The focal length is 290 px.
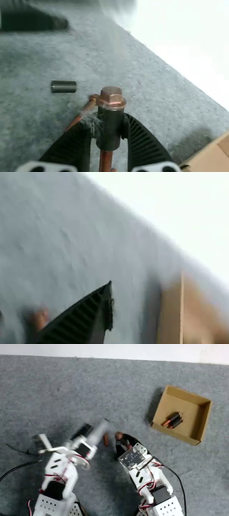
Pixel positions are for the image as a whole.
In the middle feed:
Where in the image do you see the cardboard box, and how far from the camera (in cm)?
[180, 334], 30.8 cm

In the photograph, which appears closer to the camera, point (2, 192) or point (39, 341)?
point (39, 341)

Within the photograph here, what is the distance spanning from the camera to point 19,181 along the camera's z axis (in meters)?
0.314

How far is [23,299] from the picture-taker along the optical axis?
234 millimetres

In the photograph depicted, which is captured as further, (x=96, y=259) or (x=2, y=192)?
(x=96, y=259)

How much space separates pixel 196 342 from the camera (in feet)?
1.319

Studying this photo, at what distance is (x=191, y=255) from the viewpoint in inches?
23.40

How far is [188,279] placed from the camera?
402 mm

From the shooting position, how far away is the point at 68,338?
9.6 centimetres

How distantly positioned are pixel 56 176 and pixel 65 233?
0.098 m

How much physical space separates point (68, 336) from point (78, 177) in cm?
35.5

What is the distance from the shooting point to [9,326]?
213mm

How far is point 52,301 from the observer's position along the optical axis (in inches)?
10.05

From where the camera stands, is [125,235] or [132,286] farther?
[125,235]

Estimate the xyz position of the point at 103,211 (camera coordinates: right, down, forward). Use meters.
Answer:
(-0.016, -0.068, 0.415)

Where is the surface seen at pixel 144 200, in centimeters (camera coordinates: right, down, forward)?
(5.2, -9.9, 49.1)

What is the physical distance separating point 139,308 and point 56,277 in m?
0.120

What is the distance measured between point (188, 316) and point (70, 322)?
355mm
